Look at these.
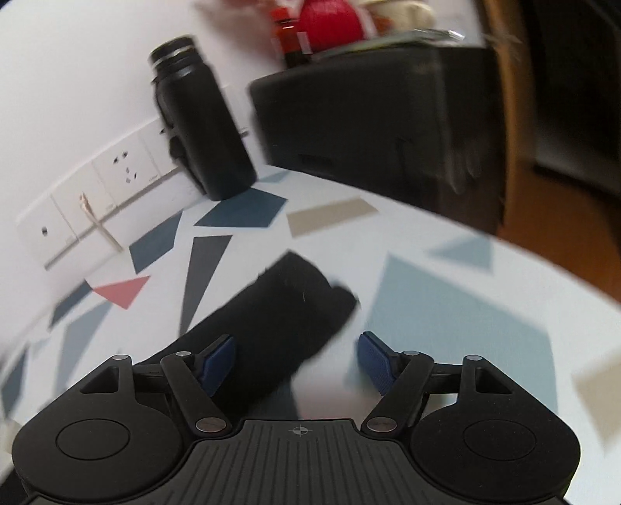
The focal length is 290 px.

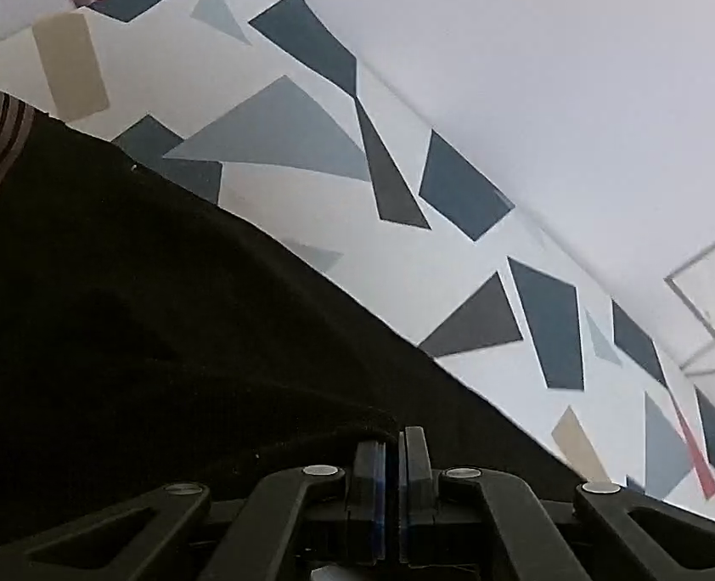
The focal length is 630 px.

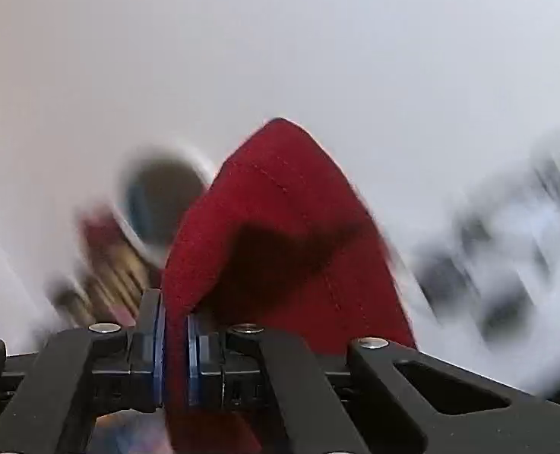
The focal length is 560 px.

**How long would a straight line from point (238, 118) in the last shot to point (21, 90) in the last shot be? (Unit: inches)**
18.5

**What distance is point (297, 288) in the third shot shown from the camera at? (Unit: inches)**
5.8

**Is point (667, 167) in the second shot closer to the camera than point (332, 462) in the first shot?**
No.

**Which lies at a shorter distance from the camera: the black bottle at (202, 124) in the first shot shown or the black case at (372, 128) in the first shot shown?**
black case

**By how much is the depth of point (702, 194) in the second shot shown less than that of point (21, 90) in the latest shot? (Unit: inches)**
20.4

